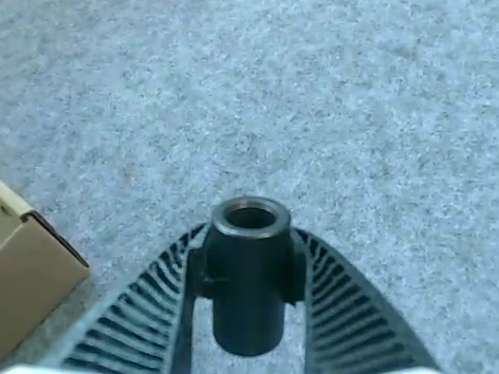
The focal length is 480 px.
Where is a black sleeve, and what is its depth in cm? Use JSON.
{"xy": [246, 284], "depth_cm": 11.5}
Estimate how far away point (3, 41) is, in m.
0.295
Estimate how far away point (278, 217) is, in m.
0.119
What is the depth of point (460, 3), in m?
0.283
